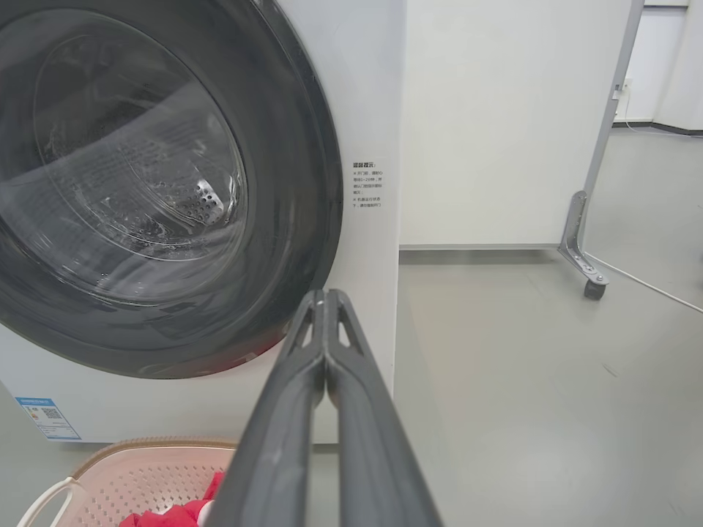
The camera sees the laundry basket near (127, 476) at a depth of 454 mm.
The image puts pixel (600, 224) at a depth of 1492 mm.
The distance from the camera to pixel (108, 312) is 441 mm.
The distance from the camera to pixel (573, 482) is 542 mm.
